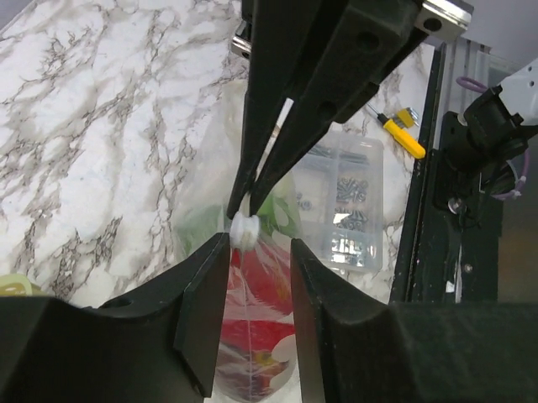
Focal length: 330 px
From the lens, the bag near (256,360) is about 22.1 cm away.
For the fingers to line up with the bag, the hand should shift 0.3 cm to the left.
